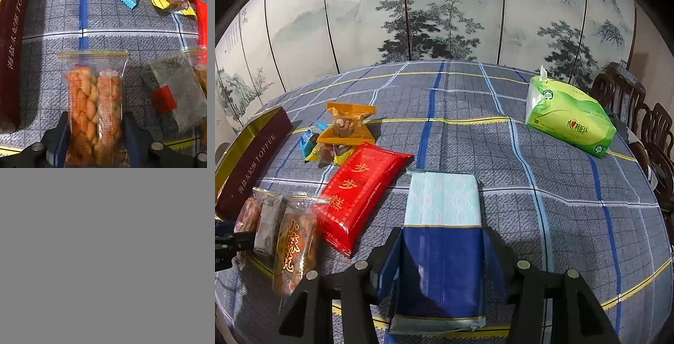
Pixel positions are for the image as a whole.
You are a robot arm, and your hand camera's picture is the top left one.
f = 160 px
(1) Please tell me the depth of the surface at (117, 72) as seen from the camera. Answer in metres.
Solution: about 0.117 m
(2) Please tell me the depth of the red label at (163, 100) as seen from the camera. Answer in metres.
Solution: about 0.110 m
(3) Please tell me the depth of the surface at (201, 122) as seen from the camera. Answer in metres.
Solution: about 0.105 m
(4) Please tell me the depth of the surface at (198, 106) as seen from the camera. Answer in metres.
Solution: about 0.105 m
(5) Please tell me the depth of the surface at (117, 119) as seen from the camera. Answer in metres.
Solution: about 0.108 m
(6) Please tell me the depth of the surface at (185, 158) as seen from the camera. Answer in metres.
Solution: about 0.071 m
